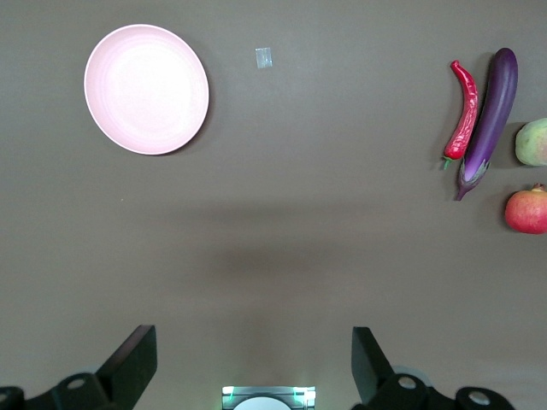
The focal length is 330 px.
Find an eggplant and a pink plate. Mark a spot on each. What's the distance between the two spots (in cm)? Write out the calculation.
Eggplant: pixel (504, 67), depth ≈ 51.2 cm
Pink plate: pixel (145, 81), depth ≈ 54.3 cm
Gap in the image plane ≈ 57.1 cm
Depth gap = 54.3 - 51.2 = 3.1 cm
Distance = √(gap in the image plane² + depth gap²) = √(57.1² + 3.1²) = 57.2 cm
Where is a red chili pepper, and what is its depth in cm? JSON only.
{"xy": [455, 149], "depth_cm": 55.4}
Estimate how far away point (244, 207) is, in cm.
60.0
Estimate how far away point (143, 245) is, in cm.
61.8
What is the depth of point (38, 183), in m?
0.589
